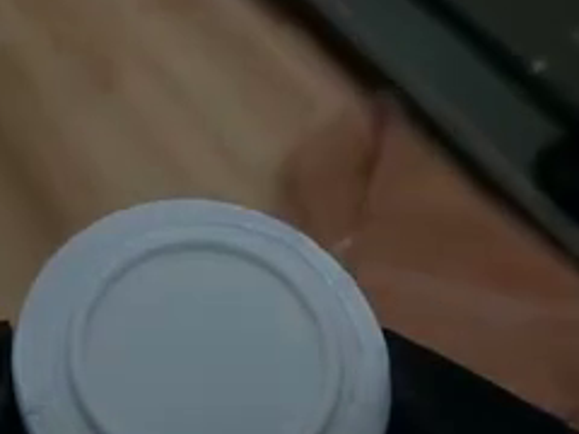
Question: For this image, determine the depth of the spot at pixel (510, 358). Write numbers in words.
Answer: five hundred five millimetres

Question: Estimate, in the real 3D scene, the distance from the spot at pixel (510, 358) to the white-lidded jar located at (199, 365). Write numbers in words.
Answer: four hundred forty-one millimetres

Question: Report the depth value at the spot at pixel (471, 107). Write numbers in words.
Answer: one thousand eight hundred seventy-eight millimetres

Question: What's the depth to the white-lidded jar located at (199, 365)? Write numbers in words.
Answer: ninety-two millimetres

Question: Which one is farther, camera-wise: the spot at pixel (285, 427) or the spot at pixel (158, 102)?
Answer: the spot at pixel (158, 102)

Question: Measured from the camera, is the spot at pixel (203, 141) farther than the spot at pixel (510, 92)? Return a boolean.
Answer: false

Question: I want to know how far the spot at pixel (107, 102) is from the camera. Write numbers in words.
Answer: five hundred seventy-three millimetres

